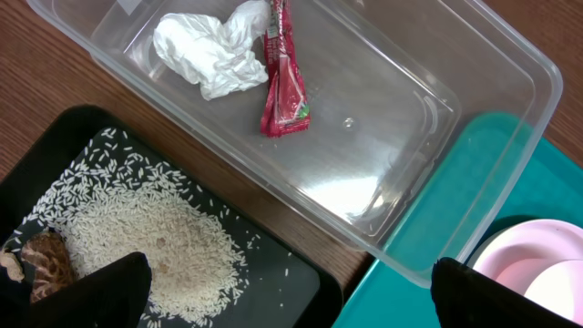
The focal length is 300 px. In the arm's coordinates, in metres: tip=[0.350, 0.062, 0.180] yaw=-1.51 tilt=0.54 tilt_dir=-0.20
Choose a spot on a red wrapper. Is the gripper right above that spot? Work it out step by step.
Red wrapper: at (286, 114)
Spot straight below the gripper: (261, 214)
Error right in the picture ~ 0.019 m
Error up in the picture ~ 0.088 m
Picture right, in the arm's axes = (cos(yaw), sin(yaw)) = (cos(-1.51), sin(-1.51)) = (0.061, -0.998)
Picture up, in the arm's axes = (-sin(yaw), cos(yaw)) = (0.998, 0.061)
Move = error right * picture right + error up * picture up = 0.019 * (0.061, -0.998) + 0.088 * (0.998, 0.061) = (0.089, -0.014) m
Target = tip + move = (0.350, 0.062) + (0.089, -0.014) = (0.439, 0.048) m
Distance to move = sqrt(0.089**2 + (-0.014)**2) = 0.090 m
Lined up (within 0.02 m)? 0.090 >= 0.02, so no
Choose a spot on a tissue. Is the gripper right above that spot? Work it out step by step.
Tissue: at (203, 46)
Spot straight below the gripper: (261, 214)
Error right in the picture ~ -0.047 m
Error up in the picture ~ 0.130 m
Picture right, in the arm's axes = (cos(yaw), sin(yaw)) = (cos(-1.51), sin(-1.51)) = (0.061, -0.998)
Picture up, in the arm's axes = (-sin(yaw), cos(yaw)) = (0.998, 0.061)
Move = error right * picture right + error up * picture up = -0.047 * (0.061, -0.998) + 0.130 * (0.998, 0.061) = (0.127, 0.055) m
Target = tip + move = (0.350, 0.062) + (0.127, 0.055) = (0.477, 0.117) m
Distance to move = sqrt(0.127**2 + 0.055**2) = 0.138 m
Lined up (within 0.02 m)? 0.138 >= 0.02, so no
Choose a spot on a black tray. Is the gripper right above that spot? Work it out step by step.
Black tray: at (306, 291)
Spot straight below the gripper: (261, 214)
Error right in the picture ~ 0.044 m
Error up in the picture ~ -0.073 m
Picture right, in the arm's axes = (cos(yaw), sin(yaw)) = (cos(-1.51), sin(-1.51)) = (0.061, -0.998)
Picture up, in the arm's axes = (-sin(yaw), cos(yaw)) = (0.998, 0.061)
Move = error right * picture right + error up * picture up = 0.044 * (0.061, -0.998) + (-0.073) * (0.998, 0.061) = (-0.070, -0.048) m
Target = tip + move = (0.350, 0.062) + (-0.070, -0.048) = (0.280, 0.014) m
Distance to move = sqrt((-0.070)**2 + (-0.048)**2) = 0.085 m
Lined up (within 0.02 m)? 0.085 >= 0.02, so no
